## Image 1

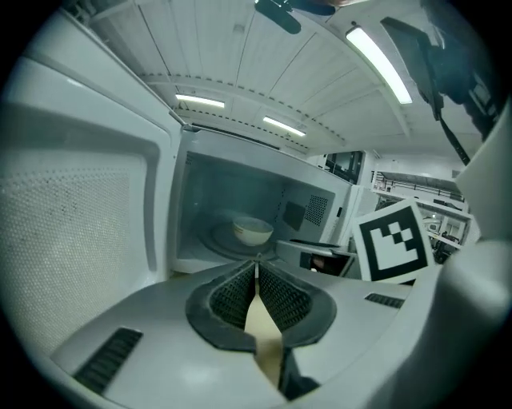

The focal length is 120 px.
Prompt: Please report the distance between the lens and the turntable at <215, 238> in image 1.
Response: About 0.28 m.

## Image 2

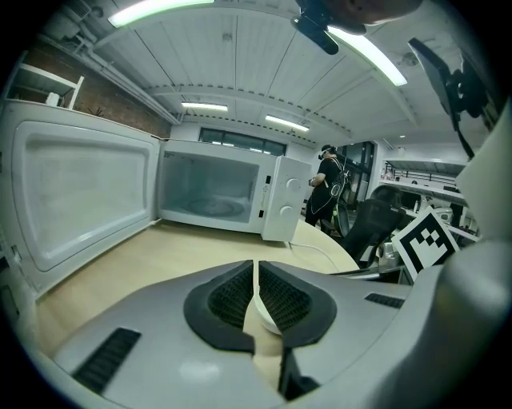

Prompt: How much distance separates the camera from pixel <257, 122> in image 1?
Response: About 3.51 m.

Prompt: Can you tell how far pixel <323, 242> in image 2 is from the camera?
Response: About 0.44 m.

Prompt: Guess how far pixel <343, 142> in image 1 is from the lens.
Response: About 2.98 m.

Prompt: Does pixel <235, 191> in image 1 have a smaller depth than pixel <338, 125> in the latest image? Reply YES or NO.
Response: YES.

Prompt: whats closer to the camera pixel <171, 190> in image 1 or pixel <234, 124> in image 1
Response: Pixel <171, 190> in image 1.

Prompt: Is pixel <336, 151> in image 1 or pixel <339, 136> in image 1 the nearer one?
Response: Pixel <339, 136> in image 1.

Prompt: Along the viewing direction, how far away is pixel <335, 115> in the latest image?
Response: About 2.27 m.

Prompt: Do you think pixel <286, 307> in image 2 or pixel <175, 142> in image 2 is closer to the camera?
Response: Pixel <286, 307> in image 2.

